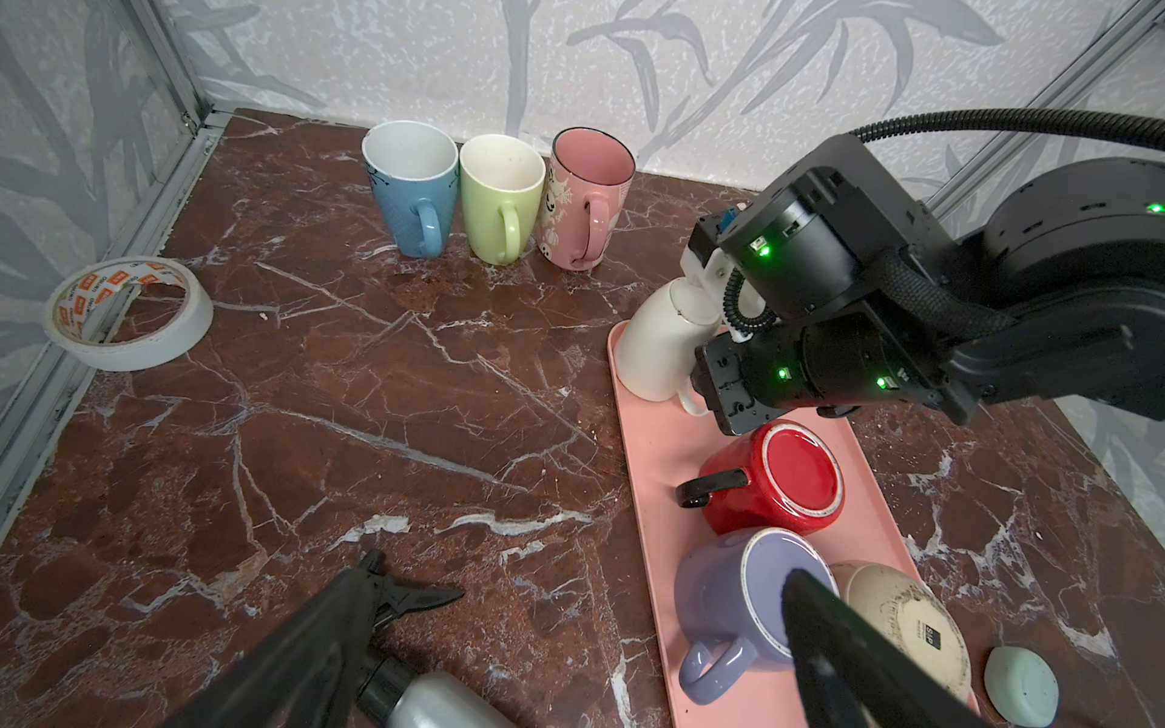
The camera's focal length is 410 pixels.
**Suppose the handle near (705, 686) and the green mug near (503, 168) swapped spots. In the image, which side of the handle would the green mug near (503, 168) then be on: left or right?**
Right.

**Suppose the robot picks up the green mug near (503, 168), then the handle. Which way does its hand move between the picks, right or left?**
Right.

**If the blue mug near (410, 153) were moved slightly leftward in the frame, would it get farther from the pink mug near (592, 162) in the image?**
Yes.

